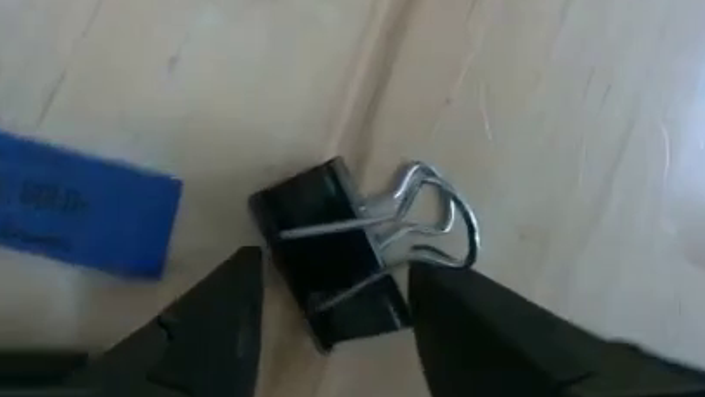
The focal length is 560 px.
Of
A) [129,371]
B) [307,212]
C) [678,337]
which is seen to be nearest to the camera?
[129,371]

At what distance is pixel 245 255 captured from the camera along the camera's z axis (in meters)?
0.098

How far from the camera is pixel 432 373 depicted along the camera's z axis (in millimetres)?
97

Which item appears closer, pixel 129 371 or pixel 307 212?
pixel 129 371

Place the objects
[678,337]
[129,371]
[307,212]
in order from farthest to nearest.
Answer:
[678,337], [307,212], [129,371]

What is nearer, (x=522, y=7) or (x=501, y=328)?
(x=501, y=328)

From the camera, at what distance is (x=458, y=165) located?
0.408 ft

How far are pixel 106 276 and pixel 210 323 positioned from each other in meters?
0.043

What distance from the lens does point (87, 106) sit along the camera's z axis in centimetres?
10.3

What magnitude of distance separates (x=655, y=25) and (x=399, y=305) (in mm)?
92

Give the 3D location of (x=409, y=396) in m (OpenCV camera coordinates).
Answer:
(0.012, 0.041, 0.120)

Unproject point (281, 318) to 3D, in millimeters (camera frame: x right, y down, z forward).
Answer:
(-14, 24, 112)

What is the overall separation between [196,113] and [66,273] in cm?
3.9

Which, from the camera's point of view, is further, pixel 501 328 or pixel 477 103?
pixel 477 103

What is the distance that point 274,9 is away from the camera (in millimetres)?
114

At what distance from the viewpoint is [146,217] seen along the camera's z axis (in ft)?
0.330

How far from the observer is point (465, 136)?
12.5cm

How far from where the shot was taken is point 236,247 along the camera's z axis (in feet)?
0.362

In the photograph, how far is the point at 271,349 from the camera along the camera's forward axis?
111 millimetres

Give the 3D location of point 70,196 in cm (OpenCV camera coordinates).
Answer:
(-5.1, 0.0, 9.6)

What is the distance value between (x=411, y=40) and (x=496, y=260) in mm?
51
